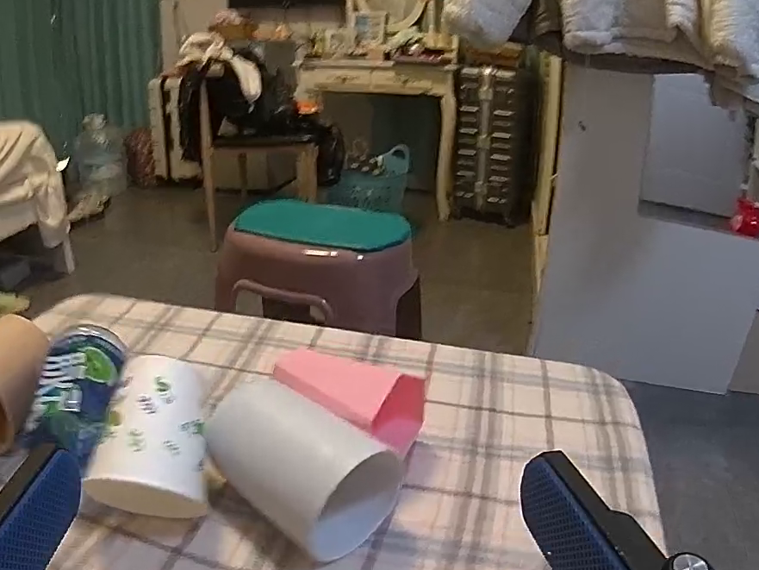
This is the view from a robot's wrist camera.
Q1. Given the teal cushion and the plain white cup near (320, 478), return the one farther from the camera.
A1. the teal cushion

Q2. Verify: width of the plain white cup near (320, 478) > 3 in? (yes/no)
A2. no

